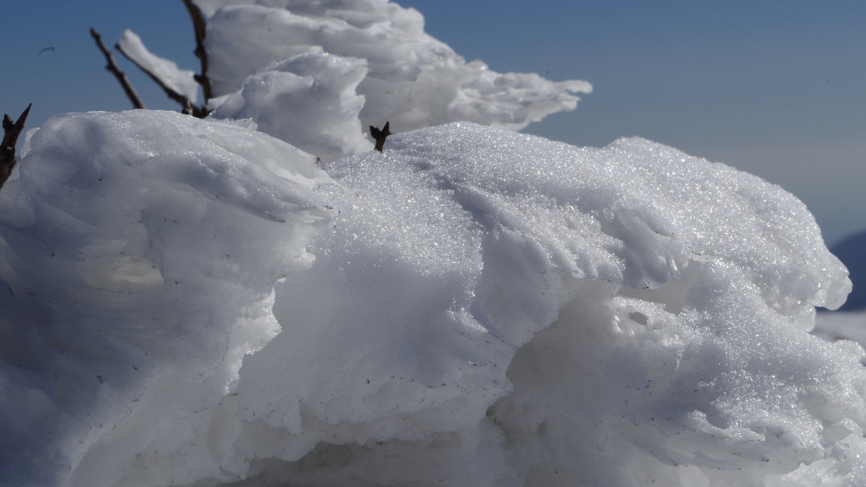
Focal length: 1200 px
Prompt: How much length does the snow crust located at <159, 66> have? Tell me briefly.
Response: I'd say 1.4 in.

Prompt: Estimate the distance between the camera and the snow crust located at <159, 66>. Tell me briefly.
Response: I'd say 18.2 in.

